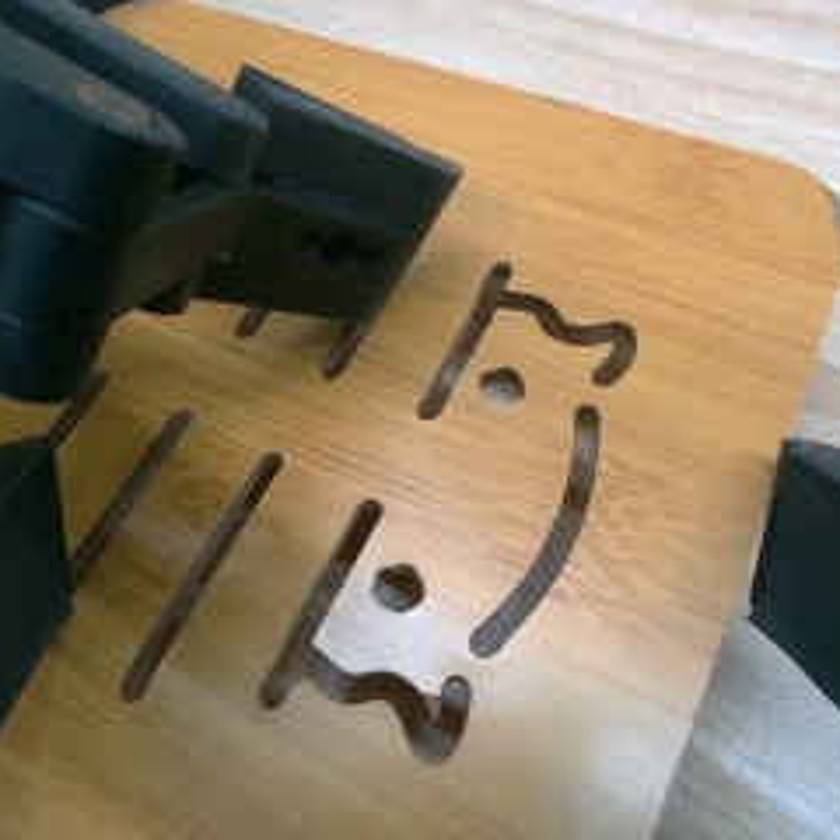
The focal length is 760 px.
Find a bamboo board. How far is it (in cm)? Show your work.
Location: (659, 232)
Opposite edges: (86, 424), (747, 561)
Size in pixels = √((747 − 86)² + (561 − 424)²) = 675 px
Actual size ≈ 8.2 cm
Depth = focal length × actual size / size in pixels = 760 × 8.2 / 675 = 9.2 cm
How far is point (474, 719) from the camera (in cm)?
8.0
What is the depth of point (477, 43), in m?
0.17
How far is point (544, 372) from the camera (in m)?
0.10
